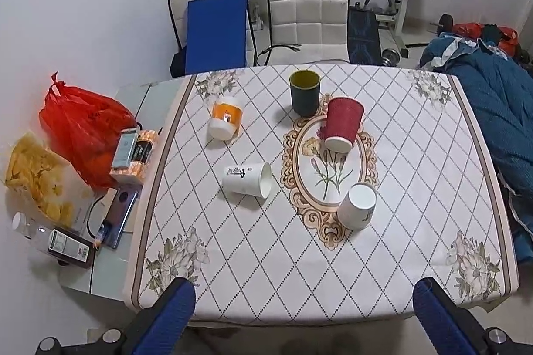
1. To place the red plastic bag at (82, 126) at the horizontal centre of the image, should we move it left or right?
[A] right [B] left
[A]
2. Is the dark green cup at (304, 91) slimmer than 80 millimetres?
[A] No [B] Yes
[B]
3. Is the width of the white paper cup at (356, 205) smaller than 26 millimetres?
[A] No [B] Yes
[A]
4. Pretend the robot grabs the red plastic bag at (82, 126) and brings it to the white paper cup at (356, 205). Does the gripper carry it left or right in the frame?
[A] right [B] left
[A]
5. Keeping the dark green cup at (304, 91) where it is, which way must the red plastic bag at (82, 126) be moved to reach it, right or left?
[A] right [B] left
[A]
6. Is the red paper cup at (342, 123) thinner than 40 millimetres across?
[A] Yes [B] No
[B]
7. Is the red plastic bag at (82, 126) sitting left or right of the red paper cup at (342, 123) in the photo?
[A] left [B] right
[A]
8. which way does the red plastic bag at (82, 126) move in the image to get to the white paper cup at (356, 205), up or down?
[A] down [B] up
[A]
